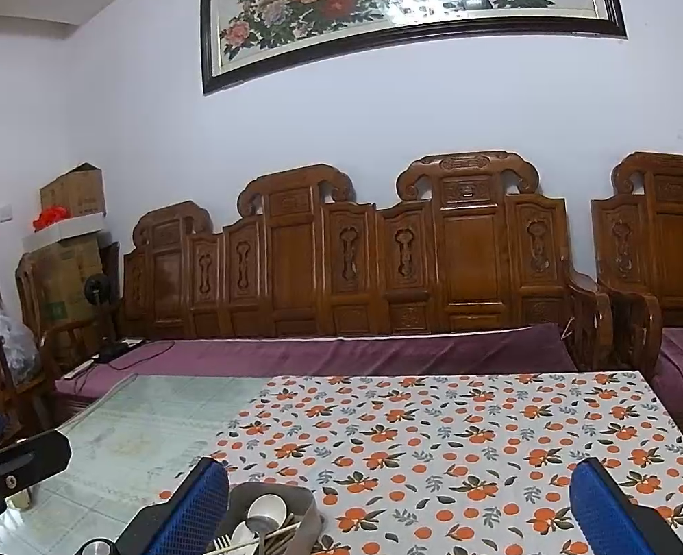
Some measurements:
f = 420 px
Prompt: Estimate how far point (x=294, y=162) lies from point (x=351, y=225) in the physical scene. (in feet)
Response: 1.3 ft.

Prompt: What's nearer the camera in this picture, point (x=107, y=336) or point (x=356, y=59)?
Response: Point (x=356, y=59).

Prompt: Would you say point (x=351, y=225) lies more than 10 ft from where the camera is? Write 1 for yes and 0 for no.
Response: 0

